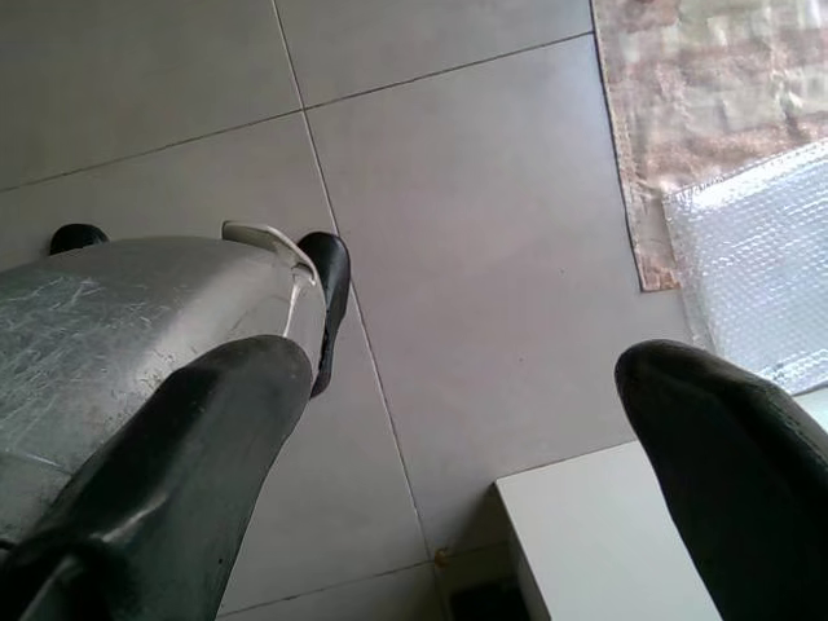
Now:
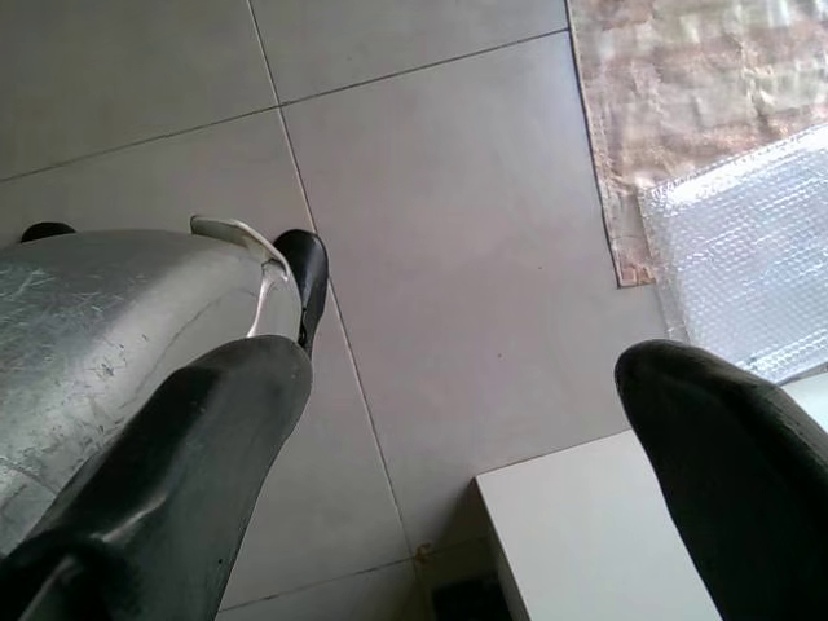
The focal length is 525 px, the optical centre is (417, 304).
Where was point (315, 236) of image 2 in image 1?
[337, 238]
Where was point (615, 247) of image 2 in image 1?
[638, 251]
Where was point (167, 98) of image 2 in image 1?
[193, 102]
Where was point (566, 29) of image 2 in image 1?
[590, 32]
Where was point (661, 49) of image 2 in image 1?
[688, 52]
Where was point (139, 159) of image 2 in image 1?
[165, 162]
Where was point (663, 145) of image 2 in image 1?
[688, 149]
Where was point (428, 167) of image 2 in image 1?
[451, 170]
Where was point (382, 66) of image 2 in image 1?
[406, 70]
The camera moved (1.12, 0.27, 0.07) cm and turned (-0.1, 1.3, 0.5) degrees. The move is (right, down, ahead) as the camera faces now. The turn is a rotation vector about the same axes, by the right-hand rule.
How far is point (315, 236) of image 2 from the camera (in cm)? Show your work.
Same point in image 1: (337, 238)
Lens distortion: small
With the camera's turn undone = (337, 238) rotated by (0.1, -1.3, -0.5) degrees = (324, 238)
Parallax in x = 324 - 315 = 9 px, too small to triangulate
Depth ≈ 61.7 cm
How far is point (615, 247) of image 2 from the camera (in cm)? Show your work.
Same point in image 1: (638, 251)
Lens distortion: small
With the camera's turn undone = (638, 251) rotated by (0.1, -1.3, -0.5) degrees = (624, 249)
Parallax in x = 624 - 615 = 9 px, too small to triangulate
Depth ≈ 62.7 cm
